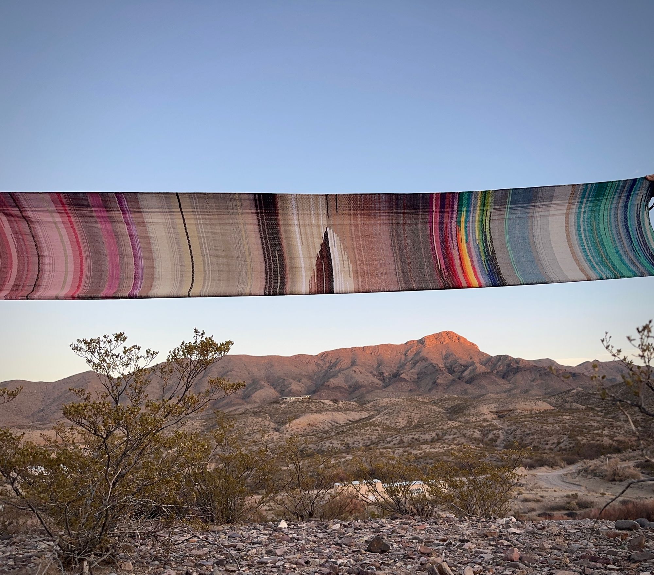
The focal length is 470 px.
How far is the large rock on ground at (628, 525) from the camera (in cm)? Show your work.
Opposite edges: (614, 525), (639, 525)
Actual size ≈ 21.5 cm
Apparent size = 639 - 614 = 25 px
Distance from the camera = focal length * actual size / apparent size = 470 * 21.5 / 25 = 404.2 cm
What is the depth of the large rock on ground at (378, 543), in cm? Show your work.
Opposite edges: (366, 546), (390, 546)
Actual size ≈ 19.0 cm
Apparent size = 390 - 366 = 24 px
Distance from the camera = focal length * actual size / apparent size = 470 * 19.0 / 24 = 372.1 cm
